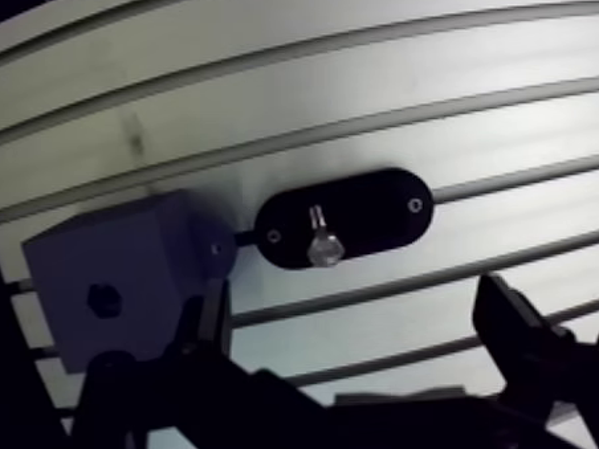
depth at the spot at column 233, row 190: 29.4 centimetres
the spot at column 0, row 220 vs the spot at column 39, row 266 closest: The spot at column 39, row 266
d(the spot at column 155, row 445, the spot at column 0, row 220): 19.4 centimetres
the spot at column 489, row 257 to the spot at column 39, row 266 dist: 25.9 centimetres
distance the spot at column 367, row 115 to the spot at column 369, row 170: 3.1 centimetres
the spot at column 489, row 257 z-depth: 30.3 centimetres
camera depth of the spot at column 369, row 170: 29.1 centimetres
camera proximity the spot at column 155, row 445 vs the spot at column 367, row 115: The spot at column 367, row 115
